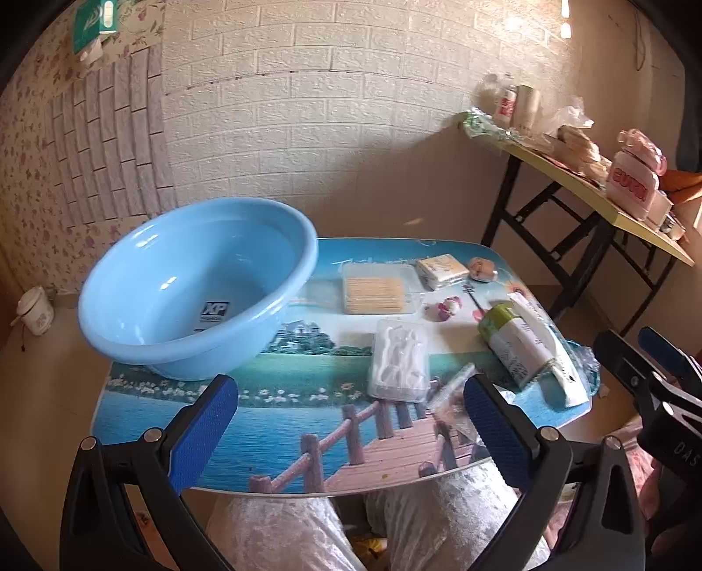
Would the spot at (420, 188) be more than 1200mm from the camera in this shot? nope
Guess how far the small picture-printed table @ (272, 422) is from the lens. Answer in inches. 8.0in
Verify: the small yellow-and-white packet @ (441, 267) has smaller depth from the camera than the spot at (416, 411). nope
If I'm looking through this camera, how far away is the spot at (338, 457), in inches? 7.4in
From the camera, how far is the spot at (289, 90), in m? 0.552m
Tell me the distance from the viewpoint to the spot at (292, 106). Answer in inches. 23.1in
